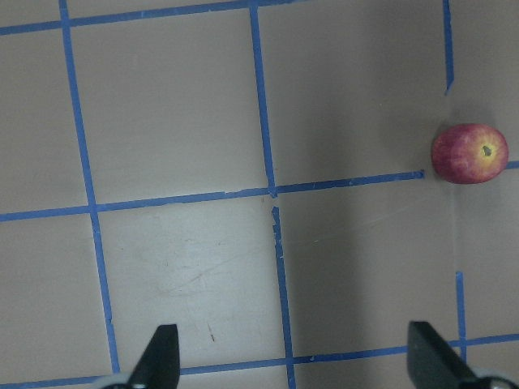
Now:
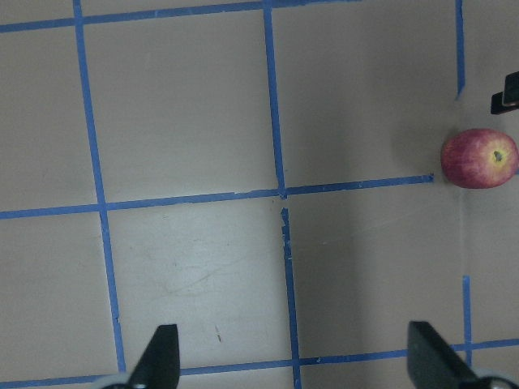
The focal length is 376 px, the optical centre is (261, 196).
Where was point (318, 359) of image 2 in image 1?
[311, 357]
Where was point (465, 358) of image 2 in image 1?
[460, 355]
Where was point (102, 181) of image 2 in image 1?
[92, 183]
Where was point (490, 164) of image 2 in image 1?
[479, 159]
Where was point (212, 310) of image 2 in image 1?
[204, 310]
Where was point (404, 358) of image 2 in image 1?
[399, 356]
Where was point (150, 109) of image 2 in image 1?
[138, 110]
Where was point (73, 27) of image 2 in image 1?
[60, 30]
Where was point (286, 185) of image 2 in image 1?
[276, 184]
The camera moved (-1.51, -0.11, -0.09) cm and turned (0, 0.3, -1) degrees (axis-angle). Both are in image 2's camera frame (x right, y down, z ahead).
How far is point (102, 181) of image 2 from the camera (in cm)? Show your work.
In image 1: (92, 183)
Lens distortion: small
Without the rotation = (92, 183) rotated by (0, -0.3, 1) degrees = (90, 180)
Parallax in x = 90 − 102 = -12 px
Pixels from centre = 90 − 261 = -171 px
Depth = (focal length × move right − pixels from centre × move ahead) ÷ parallax = (376 × (-1.51) − (-171) × (-0.09)) ÷ (-12) = (-567.76 − 15.39) ÷ (-12) = -583.15 ÷ (-12) = 48.6 cm
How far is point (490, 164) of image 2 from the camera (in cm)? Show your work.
In image 1: (479, 159)
Lens distortion: small
Without the rotation = (479, 159) rotated by (0, -0.3, 1) degrees = (477, 163)
Parallax in x = 477 − 490 = -13 px
Pixels from centre = 477 − 261 = 216 px
Depth = (focal length × move right − pixels from centre × move ahead) ÷ parallax = (376 × (-1.51) − 216 × (-0.09)) ÷ (-13) = (-567.76 − (-19.44)) ÷ (-13) = -548.32 ÷ (-13) = 42.2 cm
